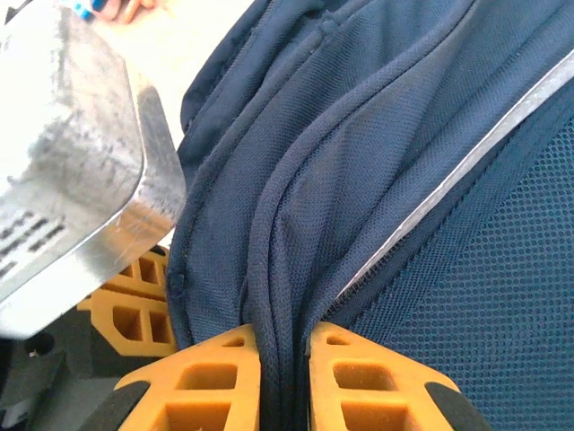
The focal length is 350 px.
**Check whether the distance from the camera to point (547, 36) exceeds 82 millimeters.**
Yes

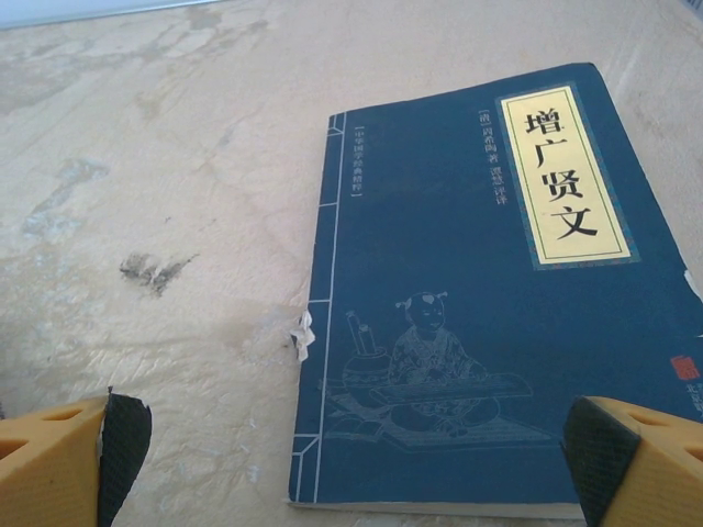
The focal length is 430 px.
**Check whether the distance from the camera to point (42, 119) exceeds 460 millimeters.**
No

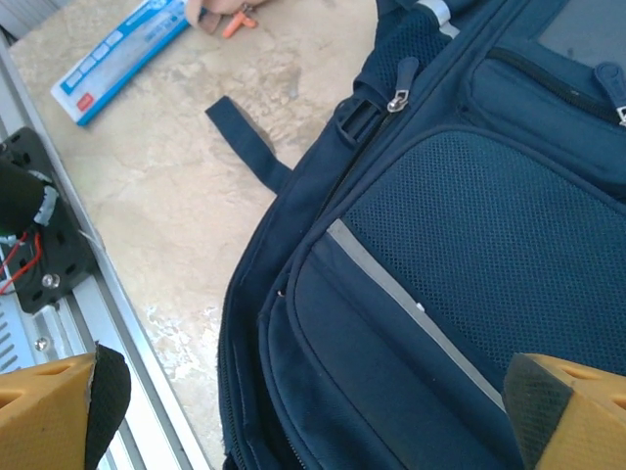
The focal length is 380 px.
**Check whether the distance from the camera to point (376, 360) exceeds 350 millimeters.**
No

